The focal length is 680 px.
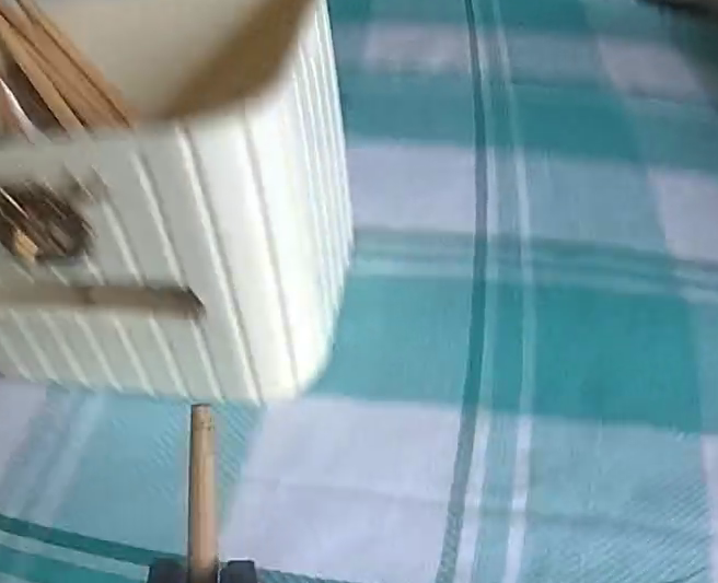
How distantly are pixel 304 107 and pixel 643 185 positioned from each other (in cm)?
22.8

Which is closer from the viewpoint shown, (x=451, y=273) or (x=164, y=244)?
(x=164, y=244)

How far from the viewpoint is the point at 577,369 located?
268mm

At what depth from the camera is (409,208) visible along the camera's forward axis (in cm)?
34.3

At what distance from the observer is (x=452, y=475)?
0.778ft

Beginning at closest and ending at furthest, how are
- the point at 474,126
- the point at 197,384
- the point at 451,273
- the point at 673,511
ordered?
1. the point at 673,511
2. the point at 197,384
3. the point at 451,273
4. the point at 474,126

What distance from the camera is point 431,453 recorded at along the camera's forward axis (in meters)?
0.244

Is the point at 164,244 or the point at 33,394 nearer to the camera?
the point at 164,244

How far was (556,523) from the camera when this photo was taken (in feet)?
0.727

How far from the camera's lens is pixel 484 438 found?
247mm

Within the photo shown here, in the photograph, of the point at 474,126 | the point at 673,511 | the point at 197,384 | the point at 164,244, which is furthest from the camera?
the point at 474,126

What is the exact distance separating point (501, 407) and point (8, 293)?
194 mm

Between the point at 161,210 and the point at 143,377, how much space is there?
3.62 inches

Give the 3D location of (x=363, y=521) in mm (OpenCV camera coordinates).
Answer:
(3, 79, 226)

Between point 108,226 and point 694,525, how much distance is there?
0.749ft

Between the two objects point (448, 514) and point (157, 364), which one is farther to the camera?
point (157, 364)

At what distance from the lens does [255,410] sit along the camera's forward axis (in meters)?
0.260

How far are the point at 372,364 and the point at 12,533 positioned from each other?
159 millimetres

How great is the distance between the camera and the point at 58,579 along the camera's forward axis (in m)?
0.208

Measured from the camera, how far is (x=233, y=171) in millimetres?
183

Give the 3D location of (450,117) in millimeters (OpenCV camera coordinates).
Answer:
(59, -106, 402)

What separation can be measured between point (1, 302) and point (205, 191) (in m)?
0.110

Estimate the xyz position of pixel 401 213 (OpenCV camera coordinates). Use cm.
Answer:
(2.2, -3.9, 33.9)
